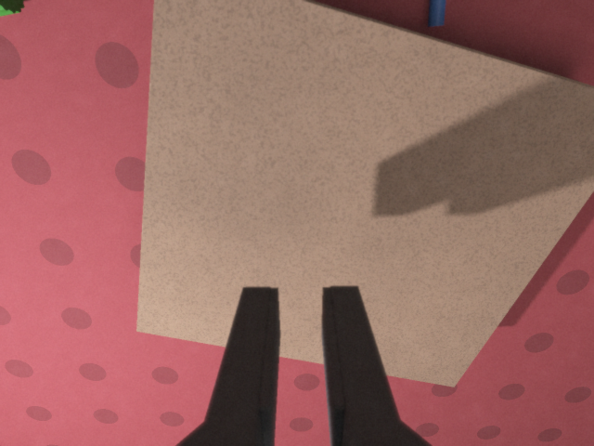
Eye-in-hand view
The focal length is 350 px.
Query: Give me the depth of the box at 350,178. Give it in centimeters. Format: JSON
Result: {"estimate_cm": 13.9}
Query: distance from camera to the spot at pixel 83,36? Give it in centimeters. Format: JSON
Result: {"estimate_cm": 15.5}
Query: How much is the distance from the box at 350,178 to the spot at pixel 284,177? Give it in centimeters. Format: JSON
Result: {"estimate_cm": 2.6}
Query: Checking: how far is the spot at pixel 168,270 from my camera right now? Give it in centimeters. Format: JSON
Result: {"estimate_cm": 16.0}
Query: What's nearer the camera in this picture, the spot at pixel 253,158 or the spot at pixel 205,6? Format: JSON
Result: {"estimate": "spot at pixel 205,6"}
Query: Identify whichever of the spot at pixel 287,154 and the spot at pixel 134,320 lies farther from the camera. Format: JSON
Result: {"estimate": "spot at pixel 134,320"}
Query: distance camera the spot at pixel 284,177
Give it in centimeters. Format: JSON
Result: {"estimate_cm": 13.8}
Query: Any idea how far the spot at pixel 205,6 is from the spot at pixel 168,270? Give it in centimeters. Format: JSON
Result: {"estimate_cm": 10.6}
